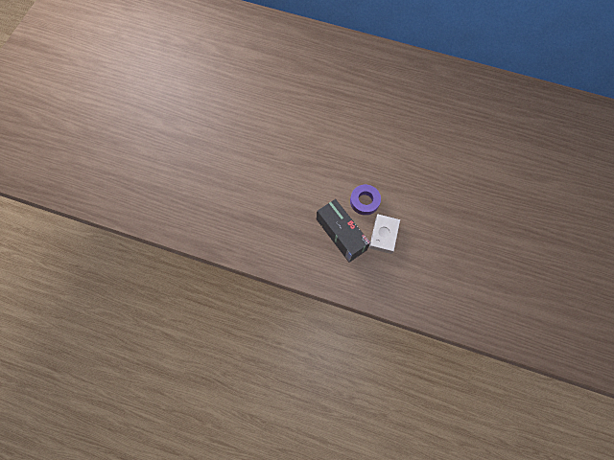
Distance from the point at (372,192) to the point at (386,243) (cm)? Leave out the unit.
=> 11.8
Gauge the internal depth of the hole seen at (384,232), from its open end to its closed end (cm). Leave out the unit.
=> 0.5
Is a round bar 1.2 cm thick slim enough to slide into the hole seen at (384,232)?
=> yes
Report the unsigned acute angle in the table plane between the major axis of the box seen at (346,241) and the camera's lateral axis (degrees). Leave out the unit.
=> 55
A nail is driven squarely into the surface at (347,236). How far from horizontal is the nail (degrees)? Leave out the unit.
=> 90
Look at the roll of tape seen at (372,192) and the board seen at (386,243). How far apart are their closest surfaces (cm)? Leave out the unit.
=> 1.1
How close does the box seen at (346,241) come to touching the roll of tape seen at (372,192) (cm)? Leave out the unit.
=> 3.2
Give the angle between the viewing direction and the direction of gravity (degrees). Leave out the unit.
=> 20
